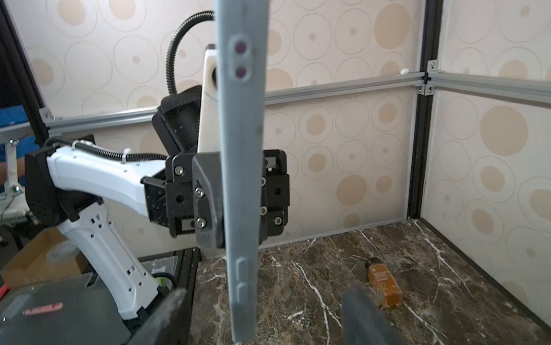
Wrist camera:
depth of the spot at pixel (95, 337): 0.605 meters
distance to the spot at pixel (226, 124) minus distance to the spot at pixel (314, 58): -0.633 meters
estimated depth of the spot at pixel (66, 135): 0.633 meters
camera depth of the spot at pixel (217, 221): 0.175 meters
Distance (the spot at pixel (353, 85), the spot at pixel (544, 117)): 0.385 meters
